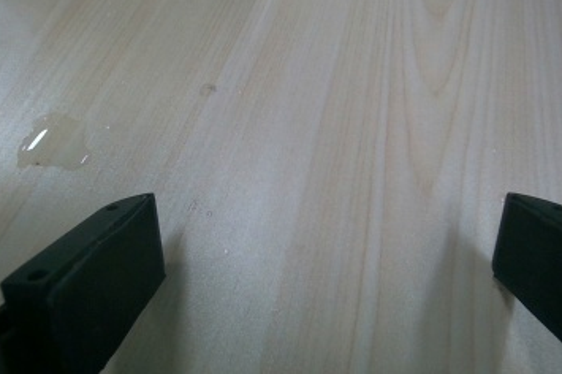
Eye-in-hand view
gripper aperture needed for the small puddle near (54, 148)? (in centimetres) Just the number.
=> 2.1
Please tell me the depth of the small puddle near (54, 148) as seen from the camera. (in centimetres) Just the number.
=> 11.3
